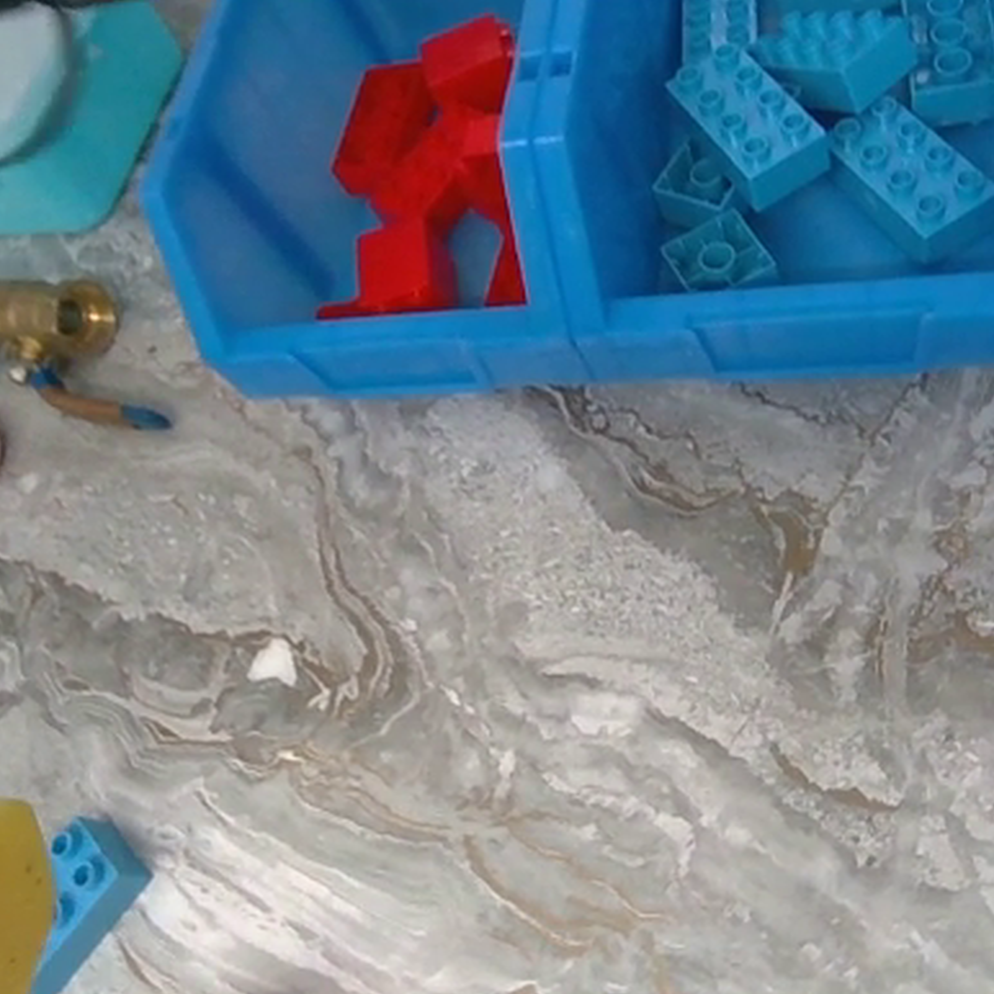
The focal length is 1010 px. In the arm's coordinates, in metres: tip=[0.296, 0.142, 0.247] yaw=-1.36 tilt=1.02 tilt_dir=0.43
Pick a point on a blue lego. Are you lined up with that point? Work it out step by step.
Blue lego: at (83, 889)
Going straight down, the gripper lands at: (814, 976)
Error right in the image ≈ -0.241 m
Error up in the image ≈ 0.032 m
Image right, in the arm's axes = (cos(yaw), sin(yaw)) = (cos(-1.36), sin(-1.36)) = (0.209, -0.978)
Image up, in the arm's axes = (-sin(yaw), cos(yaw)) = (0.978, 0.209)
Move = error right · image right + error up · image up = -0.241 · (0.209, -0.978) + 0.032 · (0.978, 0.209) = (-0.019, 0.242) m
Goal = tip + move = (0.296, 0.142) + (-0.019, 0.242) = (0.277, 0.384) m
Distance to move = √((-0.019)² + 0.242²) = 0.243 m
Lined up (within 0.02 m)? 0.243 ≥ 0.02, so no
